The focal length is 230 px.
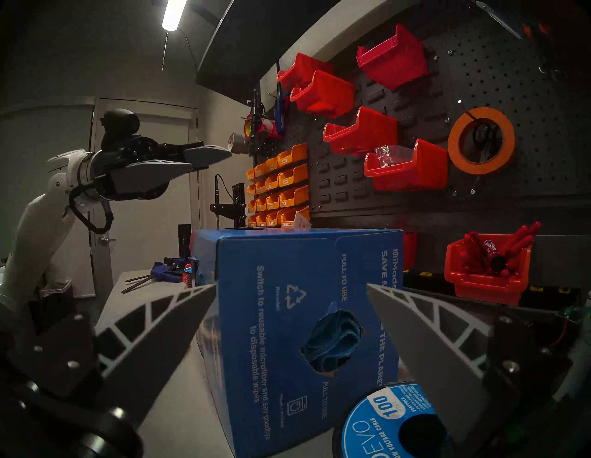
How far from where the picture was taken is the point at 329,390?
0.606ft

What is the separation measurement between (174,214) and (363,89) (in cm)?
231.8

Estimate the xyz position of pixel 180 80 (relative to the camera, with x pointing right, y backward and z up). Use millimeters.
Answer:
(-1286, -2351, 1692)

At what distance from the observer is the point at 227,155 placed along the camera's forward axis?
0.284 m

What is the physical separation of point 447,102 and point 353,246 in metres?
0.445

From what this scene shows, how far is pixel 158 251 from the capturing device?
2.270 meters

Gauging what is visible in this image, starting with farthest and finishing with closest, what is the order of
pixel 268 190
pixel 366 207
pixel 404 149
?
pixel 268 190, pixel 366 207, pixel 404 149

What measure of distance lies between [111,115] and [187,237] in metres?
0.824

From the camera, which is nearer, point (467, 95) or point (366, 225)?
point (467, 95)

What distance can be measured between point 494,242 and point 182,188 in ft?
8.625

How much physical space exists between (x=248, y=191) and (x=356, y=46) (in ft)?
2.379

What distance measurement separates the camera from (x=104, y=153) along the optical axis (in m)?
0.252

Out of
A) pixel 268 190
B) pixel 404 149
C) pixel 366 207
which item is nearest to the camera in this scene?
pixel 404 149

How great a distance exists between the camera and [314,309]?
0.175 metres

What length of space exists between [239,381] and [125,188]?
20.4 centimetres

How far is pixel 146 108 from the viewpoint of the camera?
2142 millimetres

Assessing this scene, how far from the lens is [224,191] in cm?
217.6

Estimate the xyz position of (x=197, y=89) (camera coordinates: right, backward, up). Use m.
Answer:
(-1.115, -2.475, 1.634)

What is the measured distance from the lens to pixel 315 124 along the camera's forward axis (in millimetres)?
763

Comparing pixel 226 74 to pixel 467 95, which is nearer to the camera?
pixel 467 95

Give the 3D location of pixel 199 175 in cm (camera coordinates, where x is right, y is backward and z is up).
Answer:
(-104.9, -249.2, 58.5)

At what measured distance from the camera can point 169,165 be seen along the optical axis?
0.198 metres
